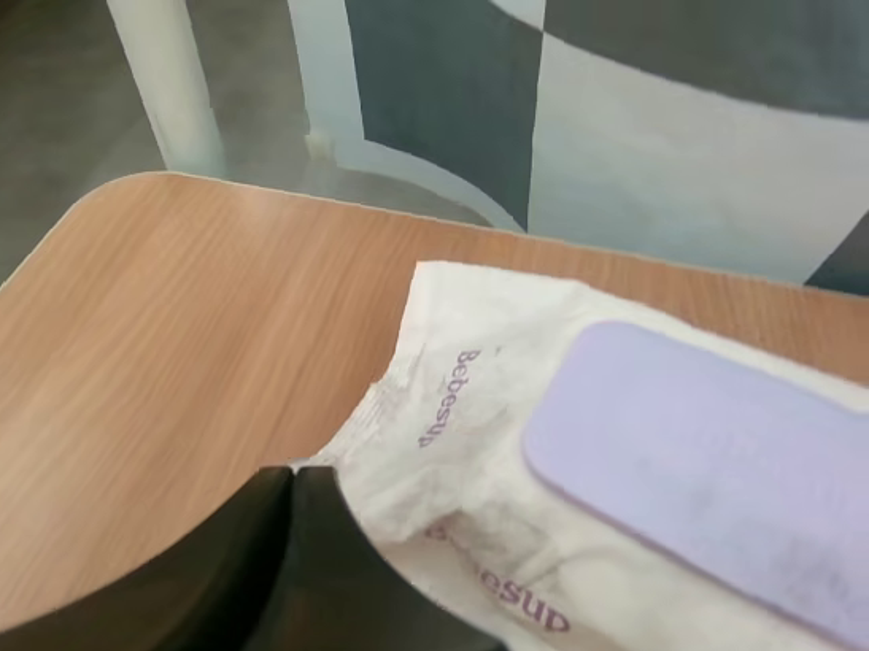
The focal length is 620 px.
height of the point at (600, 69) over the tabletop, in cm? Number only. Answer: 7.6
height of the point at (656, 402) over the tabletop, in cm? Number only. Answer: 7.8
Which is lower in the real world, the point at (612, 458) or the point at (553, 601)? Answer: point at (553, 601)
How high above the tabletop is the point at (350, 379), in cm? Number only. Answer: 0.0
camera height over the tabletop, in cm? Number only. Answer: 21.8
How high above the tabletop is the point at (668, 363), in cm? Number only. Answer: 7.6
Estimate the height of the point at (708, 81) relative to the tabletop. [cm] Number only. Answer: 7.9
